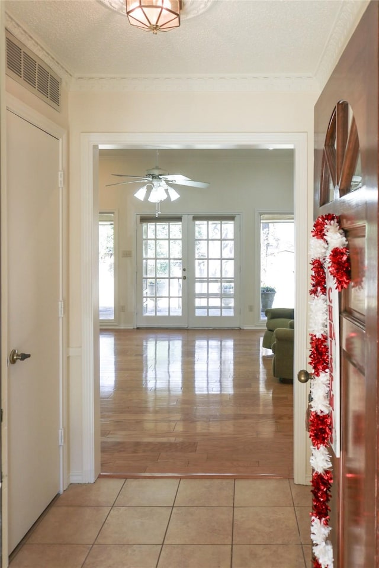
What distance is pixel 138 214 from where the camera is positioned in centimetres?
980

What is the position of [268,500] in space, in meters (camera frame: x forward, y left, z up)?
(3.10, -0.48, -1.33)

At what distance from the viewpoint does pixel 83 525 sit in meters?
2.83

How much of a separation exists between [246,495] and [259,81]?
2629mm

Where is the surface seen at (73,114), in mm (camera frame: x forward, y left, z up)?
(3336, 765, 1115)

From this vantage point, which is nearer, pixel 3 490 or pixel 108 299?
pixel 3 490

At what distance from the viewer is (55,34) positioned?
265cm

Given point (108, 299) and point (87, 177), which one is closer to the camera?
point (87, 177)

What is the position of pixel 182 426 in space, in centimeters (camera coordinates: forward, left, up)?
(453, 7, -127)

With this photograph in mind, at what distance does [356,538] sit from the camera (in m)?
1.45

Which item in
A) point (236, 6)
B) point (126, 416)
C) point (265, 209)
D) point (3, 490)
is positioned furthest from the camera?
point (265, 209)

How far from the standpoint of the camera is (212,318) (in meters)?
9.88

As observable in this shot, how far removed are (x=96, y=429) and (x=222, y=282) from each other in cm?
661

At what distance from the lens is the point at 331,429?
174cm

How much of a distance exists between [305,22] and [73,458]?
9.61ft

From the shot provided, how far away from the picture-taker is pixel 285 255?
33.5ft

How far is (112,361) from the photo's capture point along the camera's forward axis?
711 cm

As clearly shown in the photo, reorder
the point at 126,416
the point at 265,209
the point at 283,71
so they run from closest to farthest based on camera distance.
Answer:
the point at 283,71 < the point at 126,416 < the point at 265,209

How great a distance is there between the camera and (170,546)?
2617 millimetres

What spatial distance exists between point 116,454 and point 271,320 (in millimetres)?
4045

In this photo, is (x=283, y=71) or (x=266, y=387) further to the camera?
(x=266, y=387)

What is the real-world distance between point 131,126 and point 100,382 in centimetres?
358

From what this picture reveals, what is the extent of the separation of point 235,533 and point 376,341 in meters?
1.98
